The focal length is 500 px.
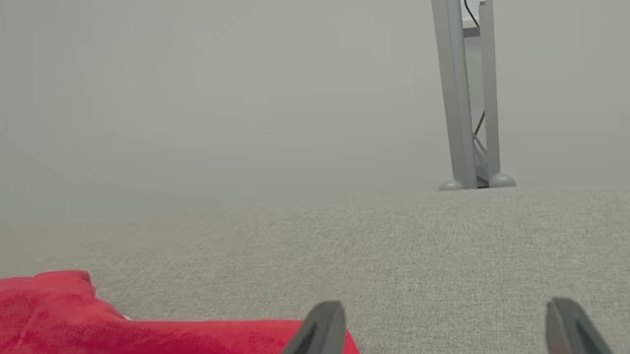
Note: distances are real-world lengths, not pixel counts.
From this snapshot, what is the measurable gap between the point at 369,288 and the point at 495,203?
6.02 inches

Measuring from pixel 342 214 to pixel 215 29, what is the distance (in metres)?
0.396

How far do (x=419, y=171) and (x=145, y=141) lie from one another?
40.6 centimetres

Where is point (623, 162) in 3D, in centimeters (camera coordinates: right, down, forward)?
(42.5, -2.9, 64.4)

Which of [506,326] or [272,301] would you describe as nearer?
[506,326]

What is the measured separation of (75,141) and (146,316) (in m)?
0.597

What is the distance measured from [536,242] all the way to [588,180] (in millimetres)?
425

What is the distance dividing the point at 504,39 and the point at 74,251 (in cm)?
52.4

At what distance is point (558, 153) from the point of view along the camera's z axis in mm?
673

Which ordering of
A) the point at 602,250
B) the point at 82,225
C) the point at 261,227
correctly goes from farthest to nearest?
the point at 82,225 > the point at 261,227 > the point at 602,250

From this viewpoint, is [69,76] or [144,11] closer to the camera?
[144,11]

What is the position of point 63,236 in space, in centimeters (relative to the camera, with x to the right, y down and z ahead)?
(-22.6, 5.9, 52.3)

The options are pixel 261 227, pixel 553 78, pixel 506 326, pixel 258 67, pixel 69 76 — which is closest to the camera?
pixel 506 326

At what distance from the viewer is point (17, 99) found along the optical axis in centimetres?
86.7

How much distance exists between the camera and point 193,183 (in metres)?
0.851

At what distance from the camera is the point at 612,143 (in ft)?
2.099

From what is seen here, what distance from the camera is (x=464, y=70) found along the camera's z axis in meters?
0.671

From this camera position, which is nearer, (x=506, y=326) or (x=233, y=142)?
(x=506, y=326)

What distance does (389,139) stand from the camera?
730mm

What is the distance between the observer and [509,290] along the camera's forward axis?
0.276 metres

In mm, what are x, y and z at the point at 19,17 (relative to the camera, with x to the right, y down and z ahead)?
(-377, -201, 806)

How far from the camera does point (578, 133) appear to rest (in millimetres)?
650

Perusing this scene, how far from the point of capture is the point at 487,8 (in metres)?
0.632
